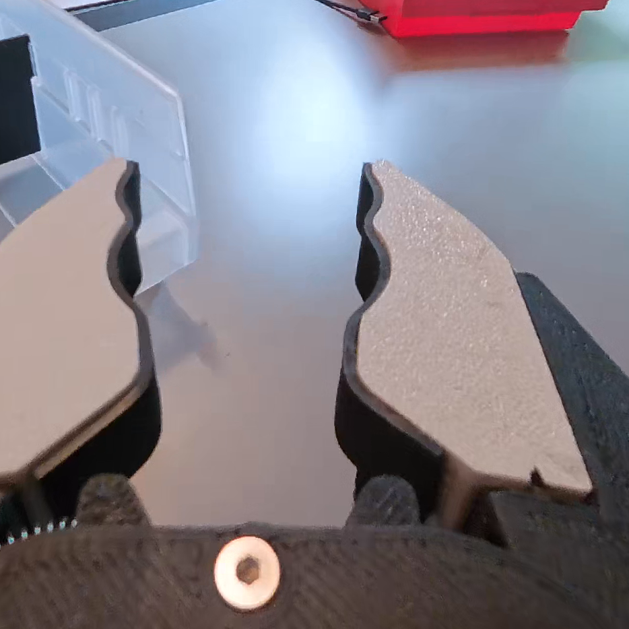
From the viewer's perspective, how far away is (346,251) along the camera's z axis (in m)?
0.295

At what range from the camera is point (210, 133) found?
349 millimetres

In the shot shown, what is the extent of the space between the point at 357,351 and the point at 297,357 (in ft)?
0.561

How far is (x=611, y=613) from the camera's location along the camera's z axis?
0.202ft

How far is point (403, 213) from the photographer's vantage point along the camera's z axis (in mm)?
106

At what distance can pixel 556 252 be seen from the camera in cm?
31.5

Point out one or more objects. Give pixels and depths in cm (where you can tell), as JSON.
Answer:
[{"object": "grey table", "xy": [483, 215]}, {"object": "clear bin", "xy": [94, 87]}, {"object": "red bin", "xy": [472, 3], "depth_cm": 44.7}]

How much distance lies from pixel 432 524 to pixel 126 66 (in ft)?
0.665

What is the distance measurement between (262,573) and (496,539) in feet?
0.085

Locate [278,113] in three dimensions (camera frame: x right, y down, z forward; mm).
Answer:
(-27, -149, 374)

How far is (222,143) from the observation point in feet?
1.129

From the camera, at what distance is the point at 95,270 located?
0.087 metres

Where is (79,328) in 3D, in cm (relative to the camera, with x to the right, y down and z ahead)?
(-3.5, 0.1, 7.9)

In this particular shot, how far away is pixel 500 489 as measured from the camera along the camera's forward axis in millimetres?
69

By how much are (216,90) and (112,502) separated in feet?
1.250
